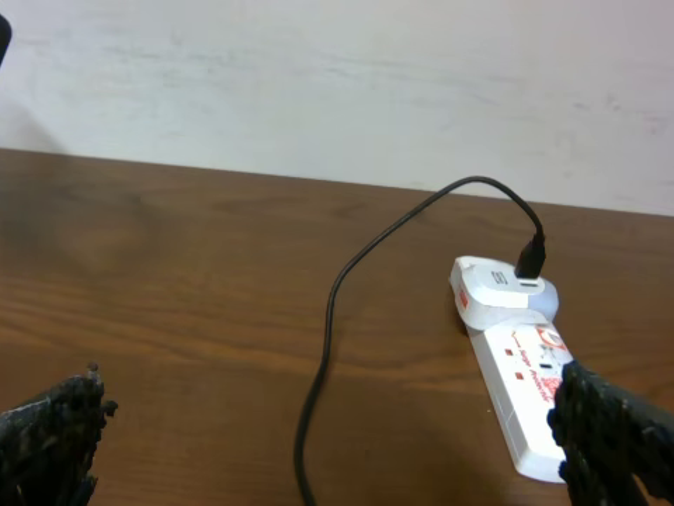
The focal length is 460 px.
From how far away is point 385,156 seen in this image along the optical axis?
577 mm

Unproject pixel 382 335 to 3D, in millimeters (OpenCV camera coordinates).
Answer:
(35, 64, 360)

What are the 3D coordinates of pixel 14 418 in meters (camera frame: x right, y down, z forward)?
(-0.053, 0.027, 0.072)

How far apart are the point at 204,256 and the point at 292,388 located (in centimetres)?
17.9

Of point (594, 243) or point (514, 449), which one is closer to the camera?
point (514, 449)

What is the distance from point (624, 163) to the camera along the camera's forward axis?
56.6 centimetres

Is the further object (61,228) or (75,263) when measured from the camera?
(61,228)

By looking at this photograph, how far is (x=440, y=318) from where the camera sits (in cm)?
38.3

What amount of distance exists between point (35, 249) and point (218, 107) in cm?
26.4

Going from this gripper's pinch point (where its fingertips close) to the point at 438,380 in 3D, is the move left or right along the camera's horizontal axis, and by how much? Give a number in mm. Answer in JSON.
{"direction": "right", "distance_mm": 76}

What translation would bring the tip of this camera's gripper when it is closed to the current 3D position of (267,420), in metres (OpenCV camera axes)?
(-0.039, 0.070, 0.187)

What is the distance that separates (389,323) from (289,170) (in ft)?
0.969

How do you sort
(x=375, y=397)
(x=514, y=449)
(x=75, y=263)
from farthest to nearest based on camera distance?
(x=75, y=263), (x=375, y=397), (x=514, y=449)

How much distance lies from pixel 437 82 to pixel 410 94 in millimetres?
32

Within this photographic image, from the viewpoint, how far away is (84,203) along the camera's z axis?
0.496 meters

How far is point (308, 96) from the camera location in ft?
1.777

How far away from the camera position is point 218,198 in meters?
0.532

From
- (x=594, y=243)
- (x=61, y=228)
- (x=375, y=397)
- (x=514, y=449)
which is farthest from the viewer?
(x=594, y=243)

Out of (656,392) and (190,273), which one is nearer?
(656,392)

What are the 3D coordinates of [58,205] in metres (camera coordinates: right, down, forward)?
(-0.307, -0.052, 0.485)

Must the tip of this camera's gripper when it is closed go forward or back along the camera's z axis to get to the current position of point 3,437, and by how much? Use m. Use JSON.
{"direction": "back", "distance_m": 0.027}

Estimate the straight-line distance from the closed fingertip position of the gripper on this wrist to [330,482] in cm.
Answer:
18.3

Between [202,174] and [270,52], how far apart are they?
17.6 cm

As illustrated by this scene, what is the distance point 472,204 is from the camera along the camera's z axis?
582 mm

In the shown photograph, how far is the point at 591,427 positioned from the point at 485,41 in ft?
1.654

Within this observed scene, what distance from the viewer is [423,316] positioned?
38.3cm

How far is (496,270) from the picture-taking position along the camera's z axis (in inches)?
14.14
